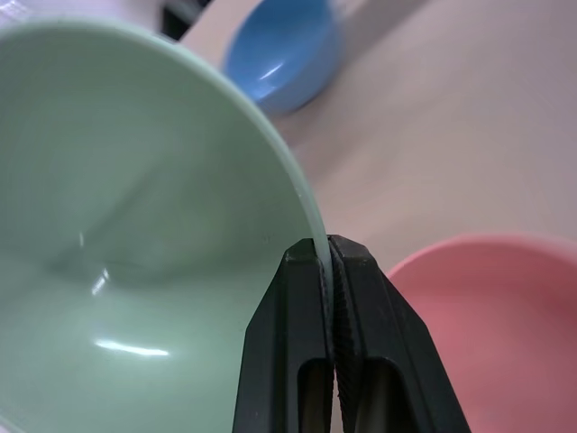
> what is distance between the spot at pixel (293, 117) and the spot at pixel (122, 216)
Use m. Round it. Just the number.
0.25
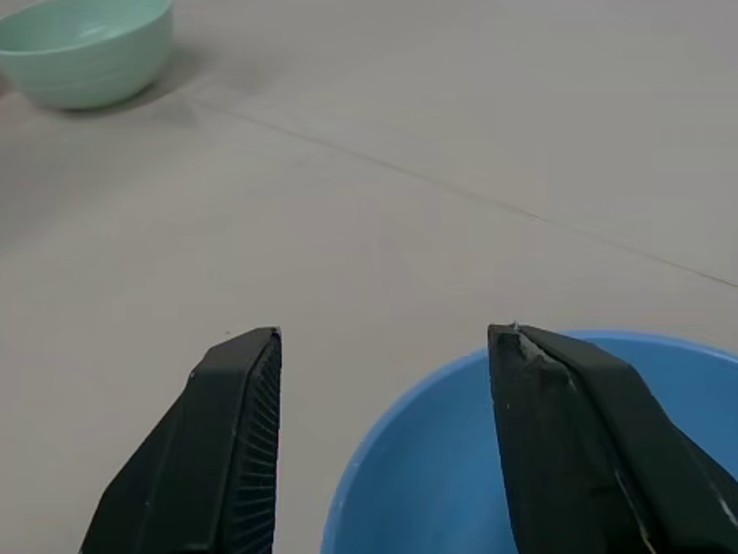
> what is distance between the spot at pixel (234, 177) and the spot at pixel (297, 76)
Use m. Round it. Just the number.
0.13
